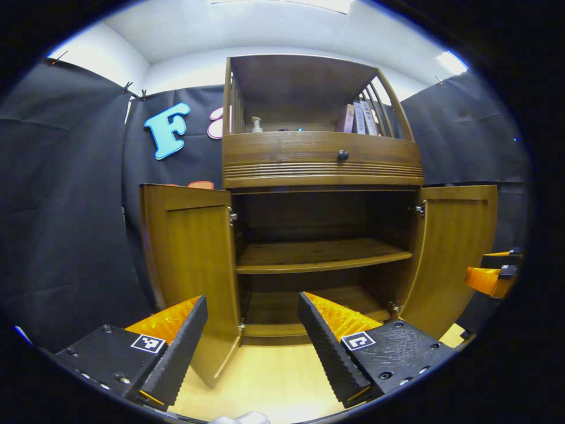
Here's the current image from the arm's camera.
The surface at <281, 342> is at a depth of fifty centimetres.
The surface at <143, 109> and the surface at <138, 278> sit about one hundred three centimetres from each other.
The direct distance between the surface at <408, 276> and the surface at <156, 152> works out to one hundred seventeen centimetres.
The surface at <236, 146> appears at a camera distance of thirty-nine centimetres.
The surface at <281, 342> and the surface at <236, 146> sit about sixty-nine centimetres from each other.
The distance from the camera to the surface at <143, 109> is sixty-eight centimetres.
